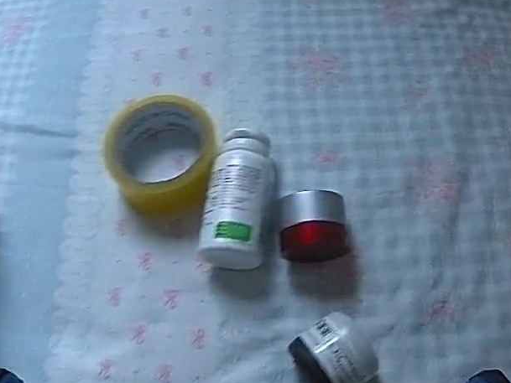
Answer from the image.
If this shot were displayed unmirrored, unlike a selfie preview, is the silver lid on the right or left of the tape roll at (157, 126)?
Right
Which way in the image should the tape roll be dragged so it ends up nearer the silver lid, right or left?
Right
